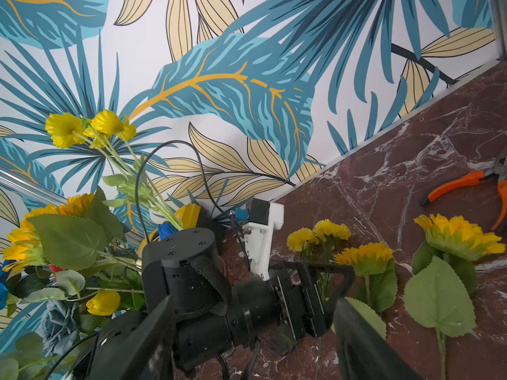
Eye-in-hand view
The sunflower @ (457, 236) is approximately 47 millimeters in width.
